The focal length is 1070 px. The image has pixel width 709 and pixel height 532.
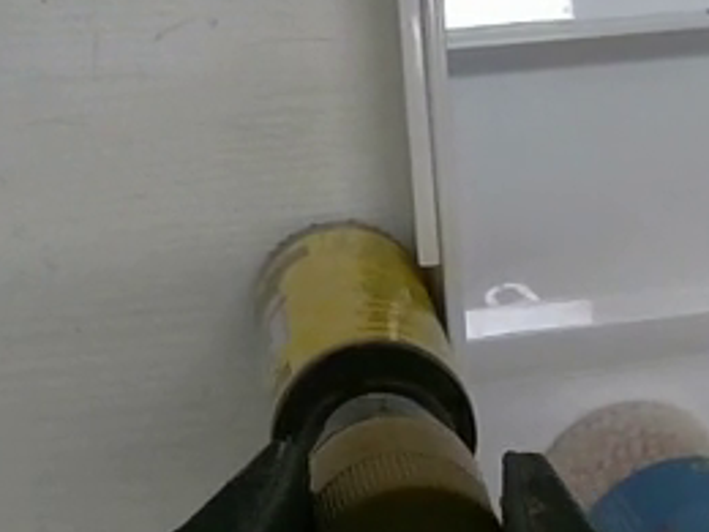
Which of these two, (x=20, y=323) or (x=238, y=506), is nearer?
(x=238, y=506)

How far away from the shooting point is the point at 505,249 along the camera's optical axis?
28.1 cm

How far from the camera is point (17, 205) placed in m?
0.275

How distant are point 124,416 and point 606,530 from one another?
0.429 ft

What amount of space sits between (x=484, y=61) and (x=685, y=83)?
2.11 inches

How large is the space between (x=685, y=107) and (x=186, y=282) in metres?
0.137

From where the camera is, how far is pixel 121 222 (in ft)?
0.914

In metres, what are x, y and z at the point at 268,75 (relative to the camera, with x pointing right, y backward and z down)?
(-0.021, -0.273, -0.047)

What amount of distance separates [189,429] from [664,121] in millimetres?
150

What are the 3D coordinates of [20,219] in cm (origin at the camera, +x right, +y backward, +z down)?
(-8.3, -27.6, -1.1)

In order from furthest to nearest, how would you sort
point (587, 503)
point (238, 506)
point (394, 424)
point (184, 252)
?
point (184, 252), point (587, 503), point (394, 424), point (238, 506)

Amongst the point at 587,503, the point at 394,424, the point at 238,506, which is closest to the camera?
the point at 238,506

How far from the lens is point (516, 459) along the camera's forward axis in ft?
0.439

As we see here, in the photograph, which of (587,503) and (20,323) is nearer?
(587,503)

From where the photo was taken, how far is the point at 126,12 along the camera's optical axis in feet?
0.877

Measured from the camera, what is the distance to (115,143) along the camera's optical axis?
274 mm

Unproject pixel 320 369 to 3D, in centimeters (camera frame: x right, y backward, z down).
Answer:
(-0.5, -18.0, 1.8)

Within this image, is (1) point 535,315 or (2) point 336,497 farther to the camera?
(1) point 535,315

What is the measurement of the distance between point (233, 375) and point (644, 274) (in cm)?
11.4

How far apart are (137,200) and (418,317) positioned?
0.319 feet

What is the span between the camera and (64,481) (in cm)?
29.3

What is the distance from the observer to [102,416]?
290 millimetres

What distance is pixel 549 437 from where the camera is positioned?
11.58 inches
